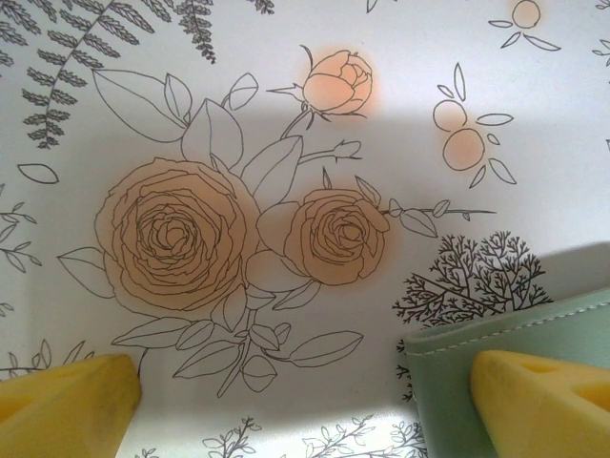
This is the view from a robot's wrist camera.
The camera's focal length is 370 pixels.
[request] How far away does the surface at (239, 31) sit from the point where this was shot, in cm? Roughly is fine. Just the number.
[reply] 9
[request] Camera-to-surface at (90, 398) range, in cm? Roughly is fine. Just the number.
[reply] 7
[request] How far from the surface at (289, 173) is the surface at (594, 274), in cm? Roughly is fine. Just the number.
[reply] 10
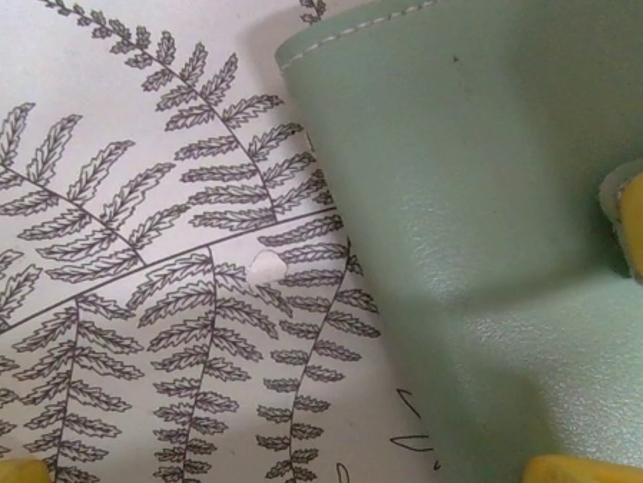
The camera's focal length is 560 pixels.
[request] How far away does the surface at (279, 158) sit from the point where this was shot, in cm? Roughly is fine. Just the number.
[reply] 10
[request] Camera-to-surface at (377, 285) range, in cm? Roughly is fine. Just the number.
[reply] 9
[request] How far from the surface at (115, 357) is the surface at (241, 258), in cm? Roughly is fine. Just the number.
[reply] 3
